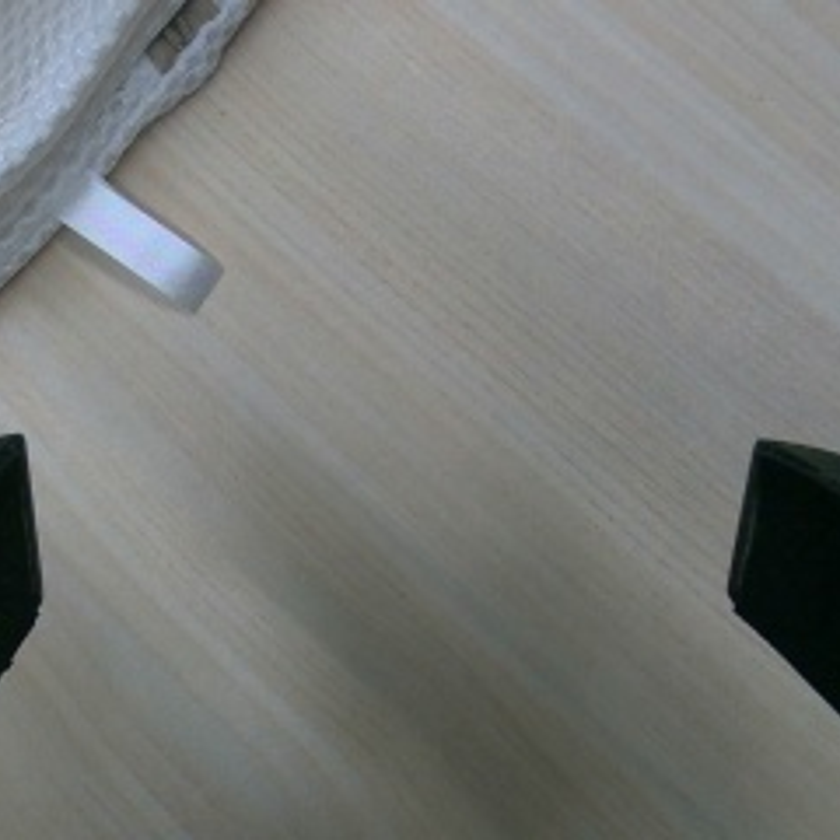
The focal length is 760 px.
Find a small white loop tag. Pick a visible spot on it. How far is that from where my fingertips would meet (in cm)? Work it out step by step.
Where the fingertips would meet: at (377, 463), depth ≈ 11.2 cm
Small white loop tag: at (148, 253), depth ≈ 14.2 cm
Forward = object depth - fingertip depth = 14.2 - 11.2 = 3.0 cm
Right of the fingertips ≈ -4.0 cm
Down from the fingertips ≈ -3.7 cm
Straight-line distance = √(forward² + right² + down²) = √(3.0² + (-4.0)² + (-3.7)²) = 6.2 cm
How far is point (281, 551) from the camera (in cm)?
13.9
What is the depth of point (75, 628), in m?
0.14
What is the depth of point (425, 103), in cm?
14.1
